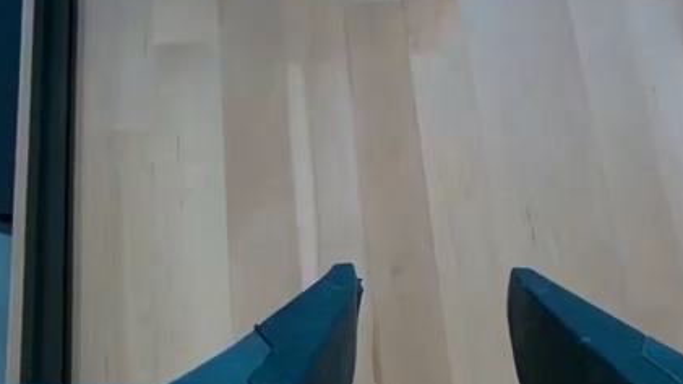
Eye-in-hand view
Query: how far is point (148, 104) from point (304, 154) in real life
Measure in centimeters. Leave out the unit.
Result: 12.0
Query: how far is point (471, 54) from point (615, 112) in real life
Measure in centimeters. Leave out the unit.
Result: 12.6
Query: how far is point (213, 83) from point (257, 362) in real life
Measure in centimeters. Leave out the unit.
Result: 36.4
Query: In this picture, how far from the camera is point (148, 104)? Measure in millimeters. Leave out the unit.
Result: 399
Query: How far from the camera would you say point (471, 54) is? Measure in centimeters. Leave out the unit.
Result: 41.6
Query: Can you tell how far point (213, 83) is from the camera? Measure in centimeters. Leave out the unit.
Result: 40.5
